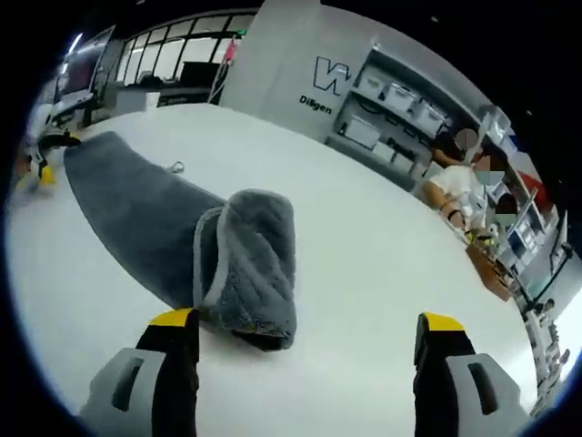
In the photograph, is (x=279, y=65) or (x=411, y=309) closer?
(x=411, y=309)

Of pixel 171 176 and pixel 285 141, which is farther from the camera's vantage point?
pixel 285 141

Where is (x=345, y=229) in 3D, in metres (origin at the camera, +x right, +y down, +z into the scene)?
(0.080, 0.006, 0.350)

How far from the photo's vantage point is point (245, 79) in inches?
79.37

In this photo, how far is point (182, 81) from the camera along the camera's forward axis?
1574 millimetres

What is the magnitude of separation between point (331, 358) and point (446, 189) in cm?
118.7

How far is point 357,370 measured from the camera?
0.153 metres

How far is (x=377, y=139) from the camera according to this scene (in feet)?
6.346

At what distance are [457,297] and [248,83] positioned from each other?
9.784 ft

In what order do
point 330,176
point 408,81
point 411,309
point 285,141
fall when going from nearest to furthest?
point 411,309, point 330,176, point 285,141, point 408,81

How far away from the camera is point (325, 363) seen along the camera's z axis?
5.93 inches

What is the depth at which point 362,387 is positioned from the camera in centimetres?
13.7

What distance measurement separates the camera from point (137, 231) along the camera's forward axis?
0.165 m

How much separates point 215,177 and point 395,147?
2590 millimetres

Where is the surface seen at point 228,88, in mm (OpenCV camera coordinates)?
(-1048, -1979, 2088)

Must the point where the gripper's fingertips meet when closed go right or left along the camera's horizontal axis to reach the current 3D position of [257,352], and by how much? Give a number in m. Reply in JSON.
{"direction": "left", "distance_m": 0.049}

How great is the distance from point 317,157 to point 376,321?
587 mm

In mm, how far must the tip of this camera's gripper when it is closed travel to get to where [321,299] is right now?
89

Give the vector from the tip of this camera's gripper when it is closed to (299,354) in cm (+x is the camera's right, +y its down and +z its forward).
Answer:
(-1.3, 6.4, 2.4)

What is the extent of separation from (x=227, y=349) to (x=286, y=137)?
2.533ft

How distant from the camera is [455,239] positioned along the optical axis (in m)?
0.699

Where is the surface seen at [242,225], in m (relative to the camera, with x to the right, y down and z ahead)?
(-0.061, -0.002, 0.190)

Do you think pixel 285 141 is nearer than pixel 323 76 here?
Yes

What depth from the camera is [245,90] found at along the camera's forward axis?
2.115 meters

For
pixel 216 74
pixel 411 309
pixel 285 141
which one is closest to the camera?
pixel 411 309

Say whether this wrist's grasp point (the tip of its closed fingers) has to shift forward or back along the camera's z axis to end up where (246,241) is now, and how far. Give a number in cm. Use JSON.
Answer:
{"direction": "forward", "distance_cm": 5.0}

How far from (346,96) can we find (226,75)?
1.693 meters
